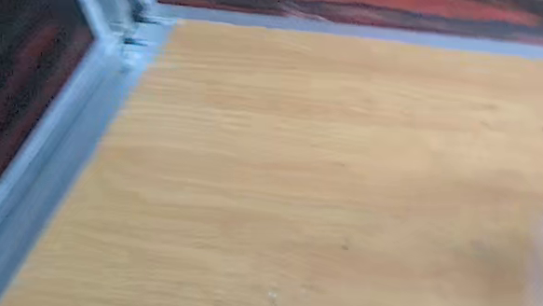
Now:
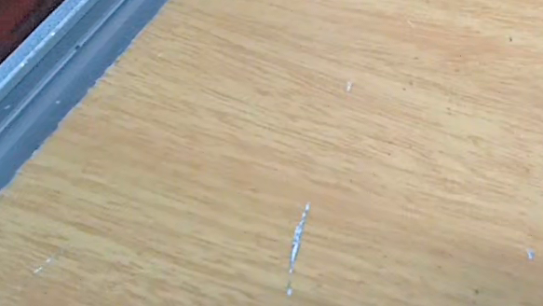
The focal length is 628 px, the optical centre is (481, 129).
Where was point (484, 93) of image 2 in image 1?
[241, 244]
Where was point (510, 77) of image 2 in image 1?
[257, 232]
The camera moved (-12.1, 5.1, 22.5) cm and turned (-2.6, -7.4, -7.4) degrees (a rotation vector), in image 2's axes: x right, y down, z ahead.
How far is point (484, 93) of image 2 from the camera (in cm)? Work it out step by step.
In image 1: (241, 244)
Lens distortion: small, but non-square pixels can throw off triangulation
Estimated depth ≈ 24.3 cm
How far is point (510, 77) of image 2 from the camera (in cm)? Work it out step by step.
In image 1: (257, 232)
Lens distortion: small, but non-square pixels can throw off triangulation
Estimated depth ≈ 24.9 cm
